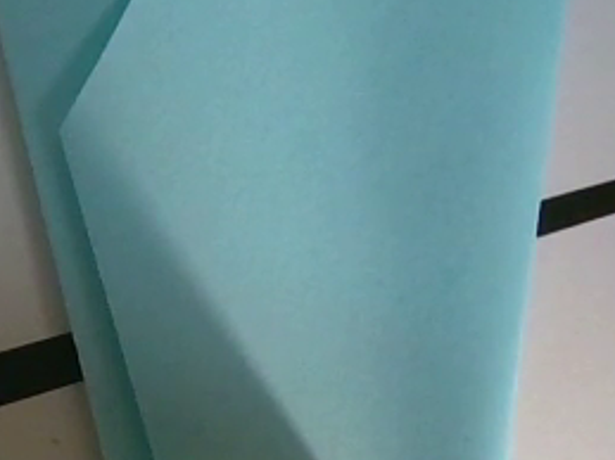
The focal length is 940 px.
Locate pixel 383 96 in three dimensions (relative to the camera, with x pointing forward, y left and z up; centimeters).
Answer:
(9.3, -0.8, 1.3)

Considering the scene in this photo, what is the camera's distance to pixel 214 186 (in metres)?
0.083

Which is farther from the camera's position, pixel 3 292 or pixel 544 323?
pixel 544 323

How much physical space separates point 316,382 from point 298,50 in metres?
0.031

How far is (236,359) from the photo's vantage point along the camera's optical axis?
3.29 inches

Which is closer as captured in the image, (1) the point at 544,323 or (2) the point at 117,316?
(2) the point at 117,316

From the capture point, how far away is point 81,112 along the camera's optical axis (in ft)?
0.254

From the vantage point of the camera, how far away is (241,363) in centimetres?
8.4

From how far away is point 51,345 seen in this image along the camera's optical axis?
7.6 cm

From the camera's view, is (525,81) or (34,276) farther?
(525,81)

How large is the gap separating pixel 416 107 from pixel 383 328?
22 millimetres

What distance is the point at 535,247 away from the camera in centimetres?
10.5

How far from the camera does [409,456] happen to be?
0.304 feet

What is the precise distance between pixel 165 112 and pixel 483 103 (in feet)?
0.118

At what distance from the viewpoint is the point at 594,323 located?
0.361 feet

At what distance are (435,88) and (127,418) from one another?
0.147 ft

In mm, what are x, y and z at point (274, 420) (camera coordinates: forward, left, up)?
(85, 3, -17)

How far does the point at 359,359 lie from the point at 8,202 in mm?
35

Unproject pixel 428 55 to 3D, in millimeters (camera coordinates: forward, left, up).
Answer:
(96, -12, 18)

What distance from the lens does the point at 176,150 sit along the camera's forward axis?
8.2 centimetres

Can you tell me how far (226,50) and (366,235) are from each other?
0.022m
